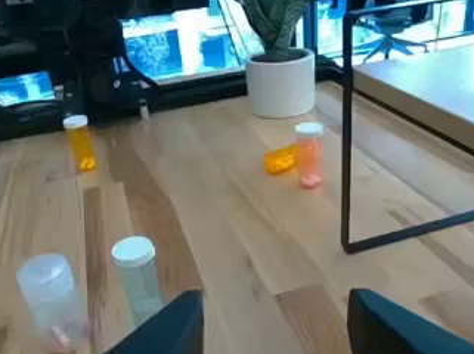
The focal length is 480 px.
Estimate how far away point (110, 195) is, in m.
0.515
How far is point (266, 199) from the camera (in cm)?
47.4
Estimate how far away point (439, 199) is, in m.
0.445
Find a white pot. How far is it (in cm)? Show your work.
Location: (279, 80)
Endpoints: (247, 83), (313, 83)
Apparent size = 313 − 247 = 66 px
Actual size ≈ 9.1 cm
Distance from the camera = focal length × actual size ÷ apparent size = 480 × 9.1 ÷ 66 = 66.2 cm
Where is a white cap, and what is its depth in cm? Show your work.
Location: (132, 252)
Endpoints: (112, 252), (154, 252)
Apparent size = 154 − 112 = 42 px
Actual size ≈ 2.8 cm
Distance from the camera = focal length × actual size ÷ apparent size = 480 × 2.8 ÷ 42 = 32.0 cm
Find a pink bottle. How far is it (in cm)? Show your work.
Location: (309, 130)
Endpoints: (309, 123), (309, 188)
Apparent size = 188 − 123 = 65 px
Actual size ≈ 6.6 cm
Distance from the camera = focal length × actual size ÷ apparent size = 480 × 6.6 ÷ 65 = 48.7 cm
